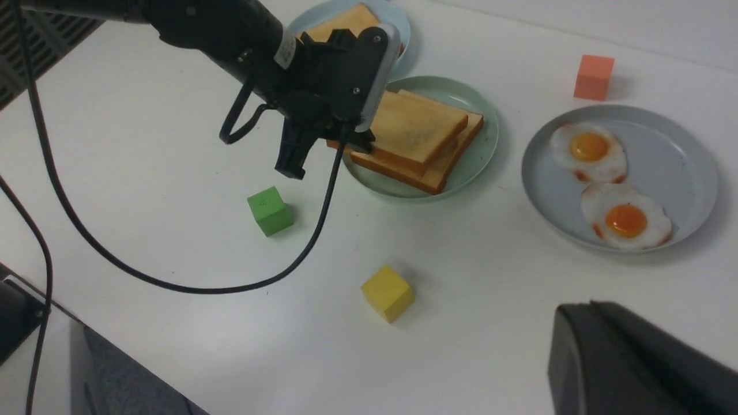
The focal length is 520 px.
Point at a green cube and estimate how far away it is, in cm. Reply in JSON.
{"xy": [273, 215], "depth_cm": 56.7}
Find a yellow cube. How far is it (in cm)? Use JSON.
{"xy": [388, 291], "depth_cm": 49.3}
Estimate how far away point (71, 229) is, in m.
0.65
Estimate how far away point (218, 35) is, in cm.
37.0
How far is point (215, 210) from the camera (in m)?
0.62
